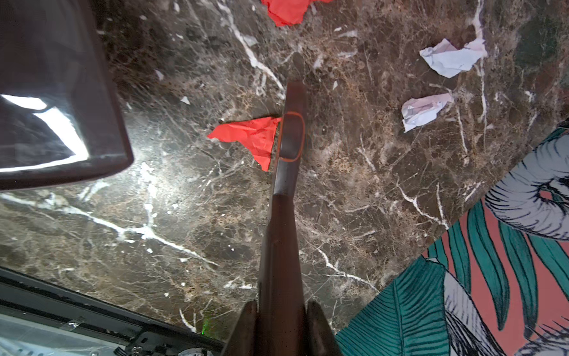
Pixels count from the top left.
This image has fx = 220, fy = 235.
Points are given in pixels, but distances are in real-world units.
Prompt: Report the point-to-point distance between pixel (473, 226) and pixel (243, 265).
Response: Around 48.1 centimeters.

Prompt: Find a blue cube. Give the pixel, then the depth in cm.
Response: This photo doesn't show any blue cube.

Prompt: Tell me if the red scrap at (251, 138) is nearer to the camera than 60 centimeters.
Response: Yes.

